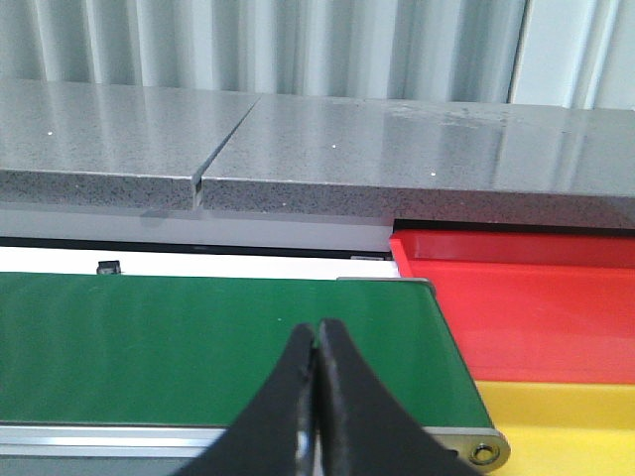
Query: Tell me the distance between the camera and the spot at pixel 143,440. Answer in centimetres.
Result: 25.0
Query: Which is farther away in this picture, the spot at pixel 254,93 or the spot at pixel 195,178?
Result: spot at pixel 254,93
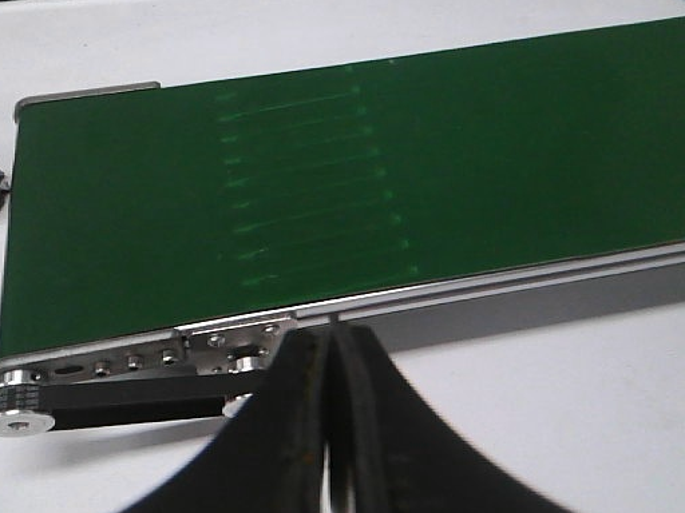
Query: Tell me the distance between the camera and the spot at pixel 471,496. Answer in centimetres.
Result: 6.8
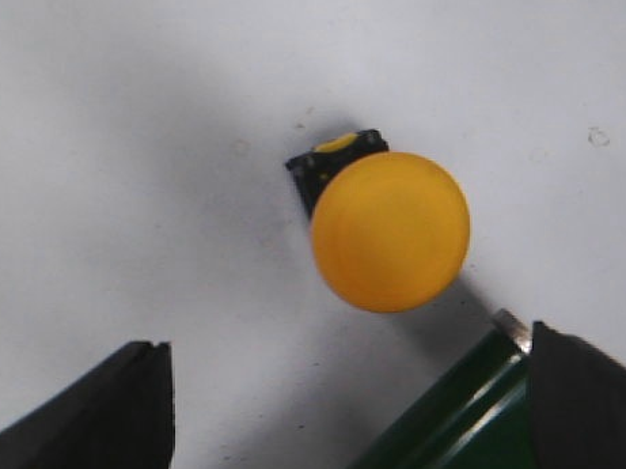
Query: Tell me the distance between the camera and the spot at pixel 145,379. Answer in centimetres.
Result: 11.3
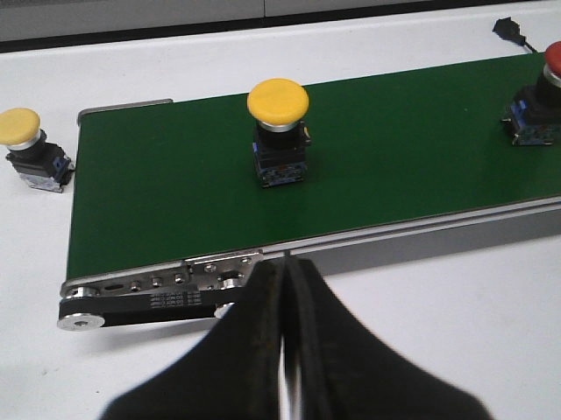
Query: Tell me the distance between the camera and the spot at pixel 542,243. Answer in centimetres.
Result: 37.2
